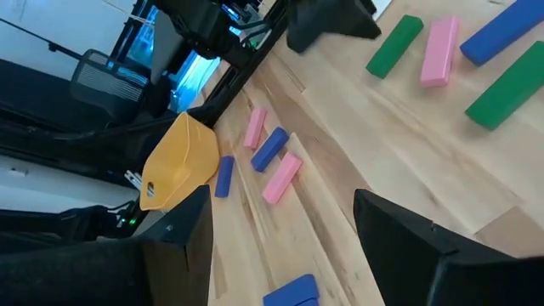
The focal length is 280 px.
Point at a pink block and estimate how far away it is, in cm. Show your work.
Location: (440, 42)
Edges: (426, 49), (452, 54)
Span in the image = √((452 − 426)² + (54 − 49)²) = 26 px
Physical span ≈ 2.6 cm
Depth = focal length × physical span / span in the image = 280 × 2.6 / 26 = 28.0 cm
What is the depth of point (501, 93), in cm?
22.9
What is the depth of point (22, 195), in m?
2.313
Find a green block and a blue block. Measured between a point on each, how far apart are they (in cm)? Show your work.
Green block: pixel (520, 82), depth ≈ 22.2 cm
Blue block: pixel (522, 16), depth ≈ 23.6 cm
Offset in the image plane ≈ 6.1 cm
Depth offset = 23.6 − 22.2 = 1.4 cm
Total distance = √(offset in the image plane² + depth offset²) = √(6.1² + 1.4²) = 6.3 cm
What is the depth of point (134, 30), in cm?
276.3
